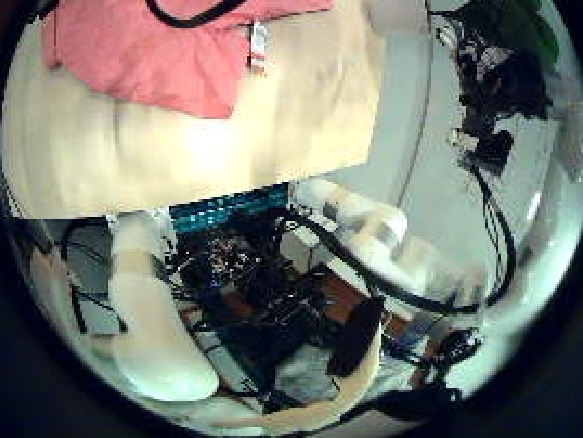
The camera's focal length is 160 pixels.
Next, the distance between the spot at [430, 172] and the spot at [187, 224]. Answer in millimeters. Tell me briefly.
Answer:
About 1220 mm.
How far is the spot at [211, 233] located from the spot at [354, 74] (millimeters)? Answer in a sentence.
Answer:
I'd say 617 mm.
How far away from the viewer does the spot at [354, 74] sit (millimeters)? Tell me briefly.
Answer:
About 339 mm.
